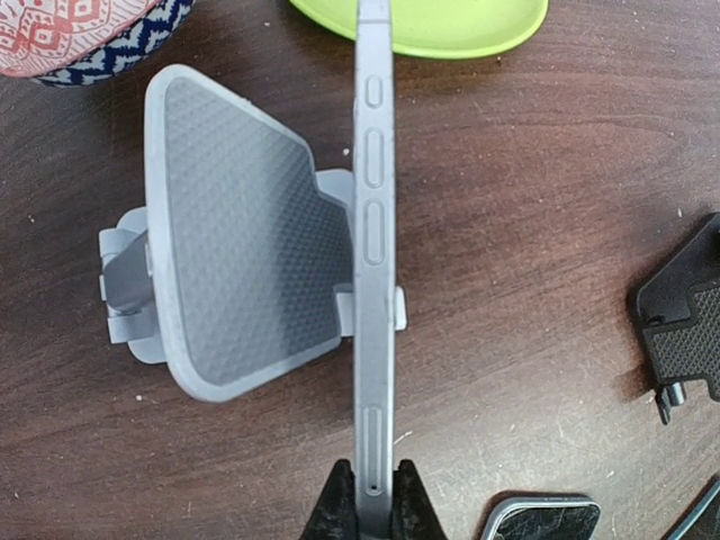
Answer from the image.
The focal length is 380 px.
The z-distance from the camera to point <507, 276> is 162mm.
The distance from the camera to point <541, 360> is 163mm.
The camera is separated from point <577, 250> by 166mm.
